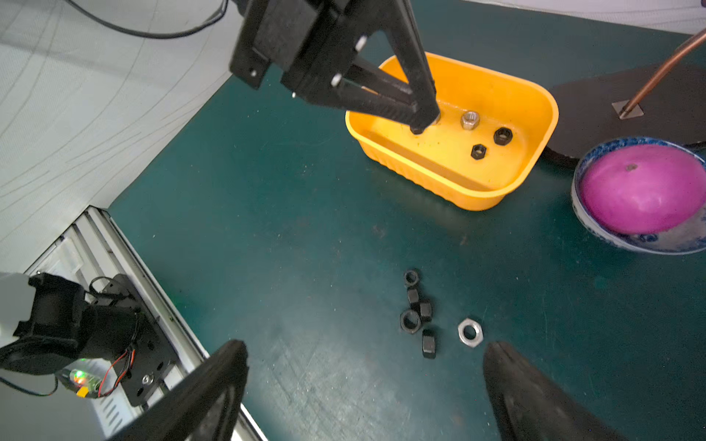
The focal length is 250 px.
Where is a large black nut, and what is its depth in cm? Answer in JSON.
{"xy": [427, 337], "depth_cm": 26.6}
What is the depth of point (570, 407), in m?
0.07
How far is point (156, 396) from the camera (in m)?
0.32
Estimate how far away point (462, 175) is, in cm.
35.2
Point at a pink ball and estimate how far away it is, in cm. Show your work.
Position in the image: (643, 187)
Opposite edges: (643, 144), (643, 233)
Apparent size = 233 - 144 = 89 px
True size ≈ 7.8 cm
Distance from the camera = focal length * true size / apparent size = 250 * 7.8 / 89 = 21.9 cm
